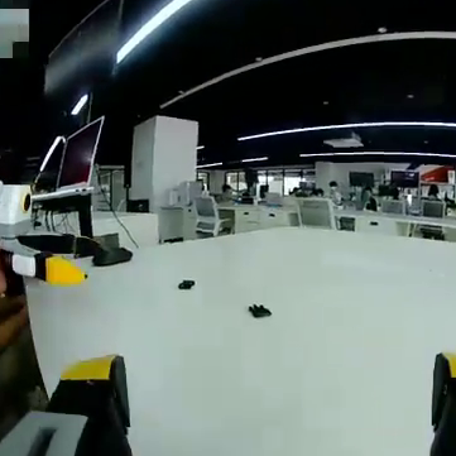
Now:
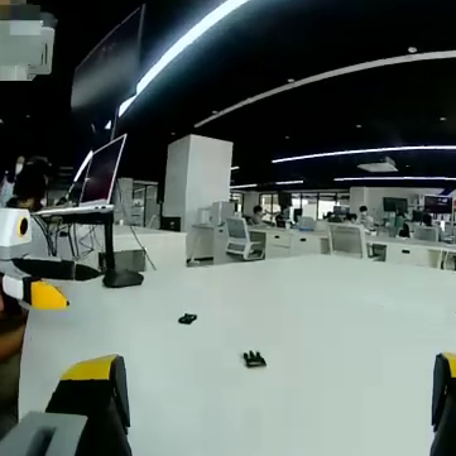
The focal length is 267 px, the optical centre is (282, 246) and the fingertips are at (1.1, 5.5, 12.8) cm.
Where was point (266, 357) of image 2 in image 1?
[270, 309]
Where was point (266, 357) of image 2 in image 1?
[270, 309]
